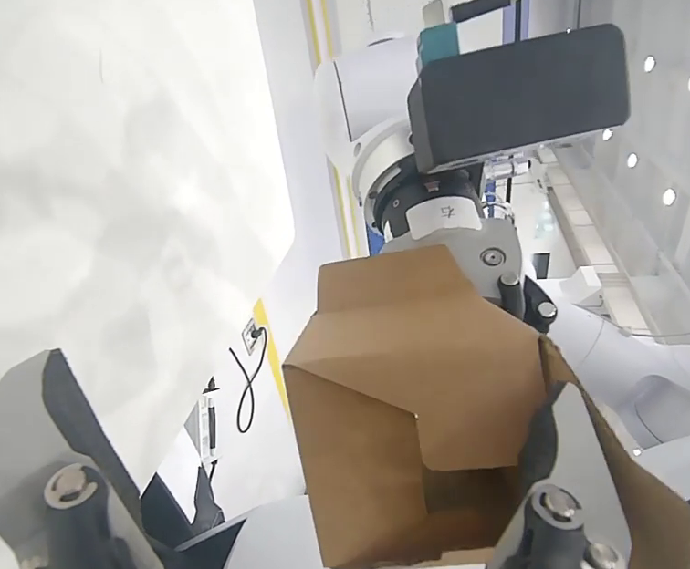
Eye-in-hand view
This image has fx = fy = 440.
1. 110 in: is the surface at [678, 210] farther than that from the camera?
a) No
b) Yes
b)
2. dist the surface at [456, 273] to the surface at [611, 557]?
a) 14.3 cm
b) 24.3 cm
a)
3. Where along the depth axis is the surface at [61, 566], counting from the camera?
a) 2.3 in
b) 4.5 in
a)
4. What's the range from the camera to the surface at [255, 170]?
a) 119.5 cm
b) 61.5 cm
b)
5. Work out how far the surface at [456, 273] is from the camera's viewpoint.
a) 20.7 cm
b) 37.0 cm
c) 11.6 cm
a)
